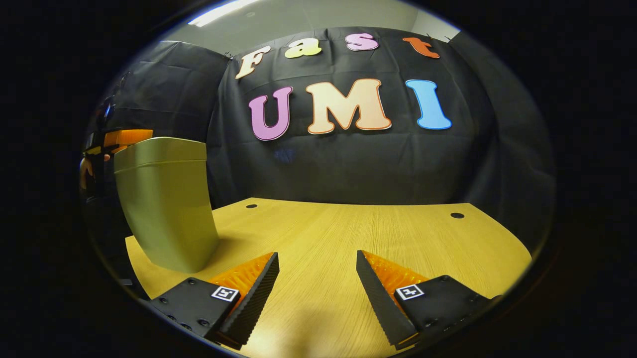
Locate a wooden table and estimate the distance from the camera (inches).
(349, 233), 16.0 inches
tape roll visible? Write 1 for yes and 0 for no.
0
